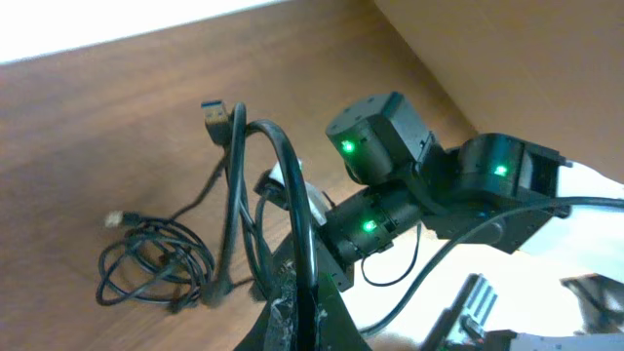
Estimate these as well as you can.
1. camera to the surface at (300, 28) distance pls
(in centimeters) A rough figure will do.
About 71 centimeters
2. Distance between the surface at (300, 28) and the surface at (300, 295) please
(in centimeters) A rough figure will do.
About 72 centimeters
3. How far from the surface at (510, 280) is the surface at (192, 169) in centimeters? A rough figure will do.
About 70 centimeters
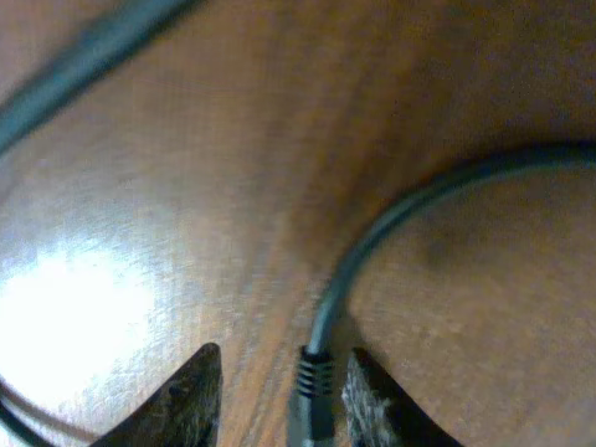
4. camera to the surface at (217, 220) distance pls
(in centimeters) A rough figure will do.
About 11 centimeters
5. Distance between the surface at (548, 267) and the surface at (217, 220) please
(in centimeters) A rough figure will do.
About 9 centimeters
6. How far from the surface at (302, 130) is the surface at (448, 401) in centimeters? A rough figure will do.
About 10 centimeters
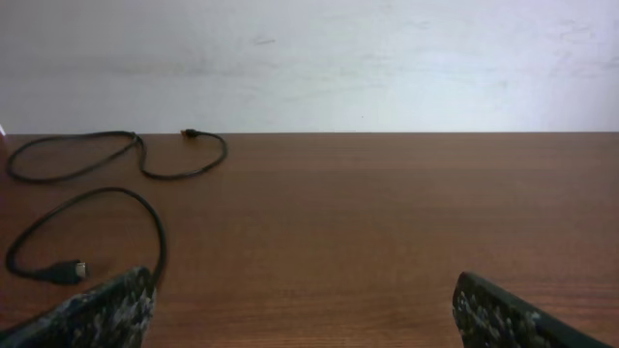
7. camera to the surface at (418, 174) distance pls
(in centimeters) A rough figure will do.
About 48 centimeters
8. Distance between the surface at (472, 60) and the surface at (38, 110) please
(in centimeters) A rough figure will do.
About 80 centimeters
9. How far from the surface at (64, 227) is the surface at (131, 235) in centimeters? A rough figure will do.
About 9 centimeters
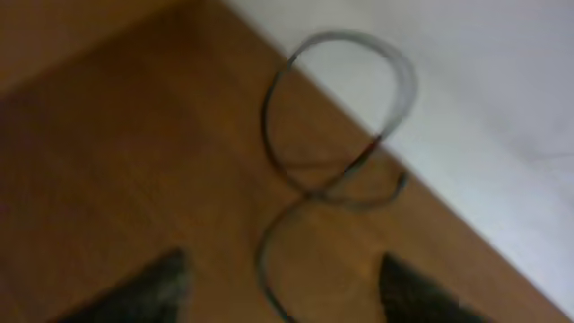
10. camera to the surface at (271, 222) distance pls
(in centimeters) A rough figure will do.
About 30 centimeters
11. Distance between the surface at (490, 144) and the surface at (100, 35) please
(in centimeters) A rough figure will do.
About 41 centimeters
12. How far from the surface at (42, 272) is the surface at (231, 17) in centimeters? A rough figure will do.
About 33 centimeters
